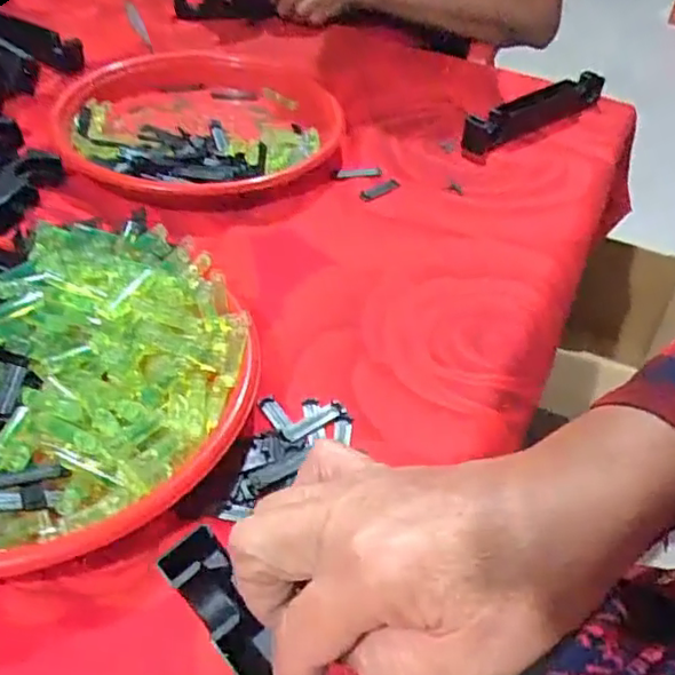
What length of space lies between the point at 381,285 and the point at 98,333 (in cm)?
20.3

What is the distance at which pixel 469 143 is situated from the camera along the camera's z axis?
67.5 cm

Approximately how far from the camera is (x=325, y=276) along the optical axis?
0.511 meters

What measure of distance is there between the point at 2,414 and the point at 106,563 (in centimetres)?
9.9

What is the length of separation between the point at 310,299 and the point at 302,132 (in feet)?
0.636

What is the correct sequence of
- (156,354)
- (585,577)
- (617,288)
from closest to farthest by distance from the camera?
1. (585,577)
2. (156,354)
3. (617,288)

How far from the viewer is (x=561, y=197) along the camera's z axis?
0.631 meters

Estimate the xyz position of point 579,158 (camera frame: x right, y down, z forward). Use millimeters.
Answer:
(238, -176, 686)

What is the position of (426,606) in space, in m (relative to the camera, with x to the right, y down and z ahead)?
(0.026, 0.080, 0.206)

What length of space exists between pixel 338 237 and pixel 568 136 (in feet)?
1.060

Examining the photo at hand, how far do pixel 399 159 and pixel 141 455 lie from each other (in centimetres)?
38.3

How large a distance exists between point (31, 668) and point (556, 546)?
9.41 inches

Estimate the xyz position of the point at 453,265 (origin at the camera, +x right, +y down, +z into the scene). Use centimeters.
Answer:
(8.9, -5.5, 53.3)

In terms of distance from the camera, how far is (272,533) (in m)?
0.237

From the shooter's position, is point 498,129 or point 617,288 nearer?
point 498,129

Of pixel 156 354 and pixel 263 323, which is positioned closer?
pixel 156 354

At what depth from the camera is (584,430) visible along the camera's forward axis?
264 mm

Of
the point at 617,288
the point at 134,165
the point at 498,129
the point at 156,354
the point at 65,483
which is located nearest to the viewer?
the point at 65,483

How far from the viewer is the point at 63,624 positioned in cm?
32.2

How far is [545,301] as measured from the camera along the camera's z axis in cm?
50.0

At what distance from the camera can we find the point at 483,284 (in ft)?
1.691

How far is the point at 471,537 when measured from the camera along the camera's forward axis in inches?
8.35
